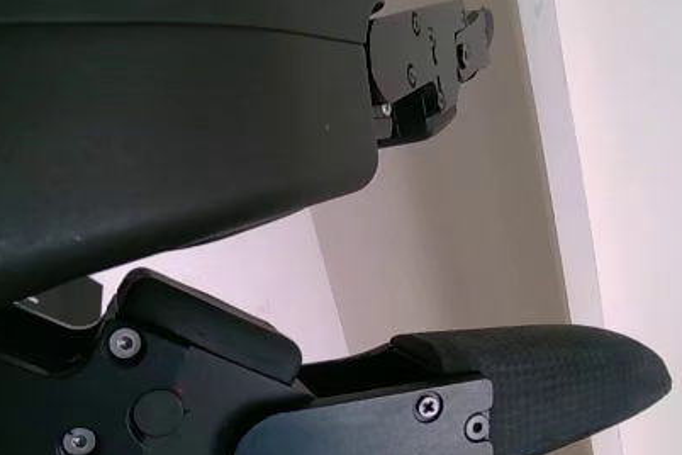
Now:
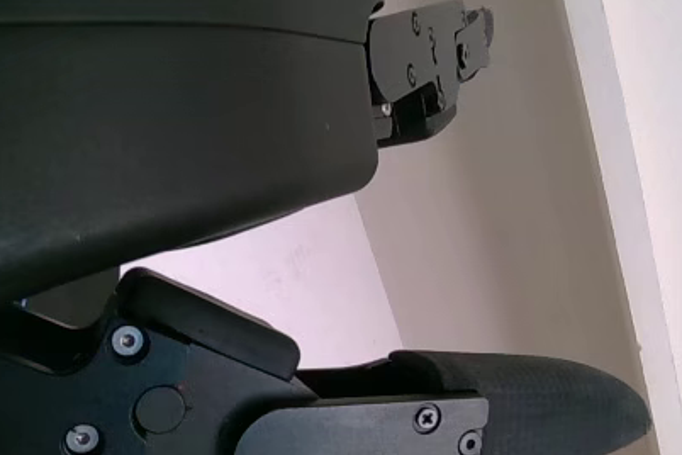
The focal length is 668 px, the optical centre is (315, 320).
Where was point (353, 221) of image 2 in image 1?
[318, 272]
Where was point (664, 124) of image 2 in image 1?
[619, 198]
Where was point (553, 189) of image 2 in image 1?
[513, 253]
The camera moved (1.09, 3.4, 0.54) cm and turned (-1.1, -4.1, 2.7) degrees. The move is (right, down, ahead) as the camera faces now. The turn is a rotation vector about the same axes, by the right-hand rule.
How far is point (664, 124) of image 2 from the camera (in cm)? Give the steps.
Match in image 1: (619, 198)
Lens distortion: small
Without the rotation = (619, 198) rotated by (1.1, 4.1, -2.7) degrees = (673, 164)
Shift in y = 164 − 124 = 40 px
Pixels from centre = 164 − 320 = -156 px
Depth = (focal length × move down − pixels from centre × move ahead) / shift = (668 × 3.4 − (-156) × 0.54) / 40 = (2271.2 − (-84.24)) / 40 = 2355.44 / 40 = 58.9 cm
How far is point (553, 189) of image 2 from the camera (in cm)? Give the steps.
Match in image 1: (513, 253)
Lens distortion: small
Without the rotation = (513, 253) rotated by (1.1, 4.1, -2.7) degrees = (563, 228)
Shift in y = 228 − 189 = 39 px
Pixels from centre = 228 − 320 = -92 px
Depth = (focal length × move down − pixels from centre × move ahead) / shift = (668 × 3.4 − (-92) × 0.54) / 39 = (2271.2 − (-49.68)) / 39 = 2320.88 / 39 = 59.5 cm
